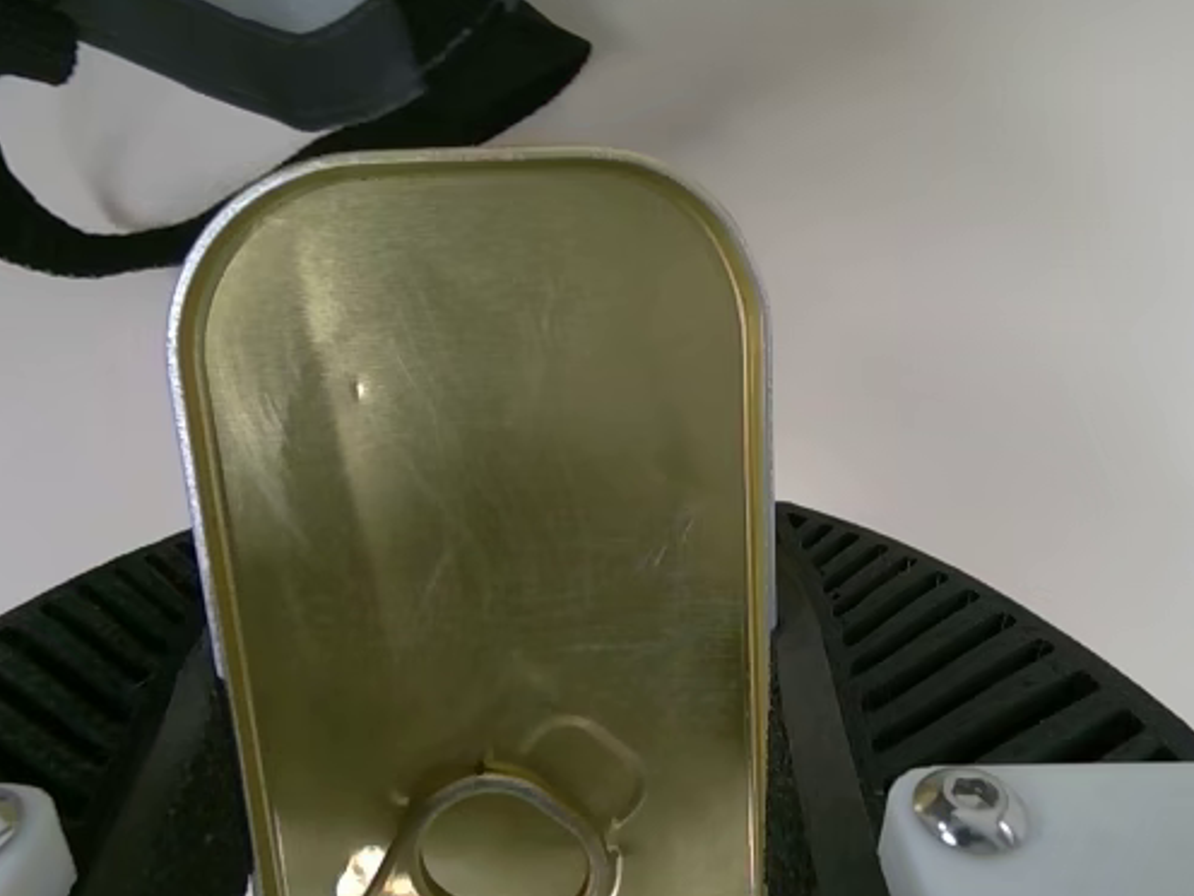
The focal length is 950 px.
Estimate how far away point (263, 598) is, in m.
0.09
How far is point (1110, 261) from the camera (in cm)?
27.9
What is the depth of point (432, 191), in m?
0.09
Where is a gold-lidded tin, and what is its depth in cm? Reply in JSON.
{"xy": [470, 374], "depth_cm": 8.8}
